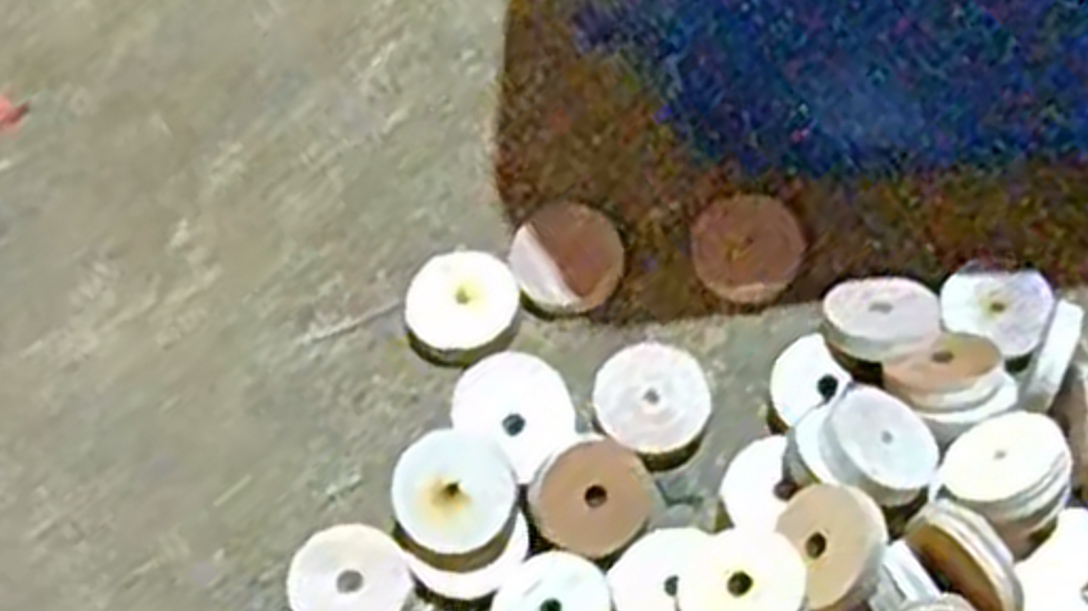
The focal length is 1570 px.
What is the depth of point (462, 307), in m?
0.716
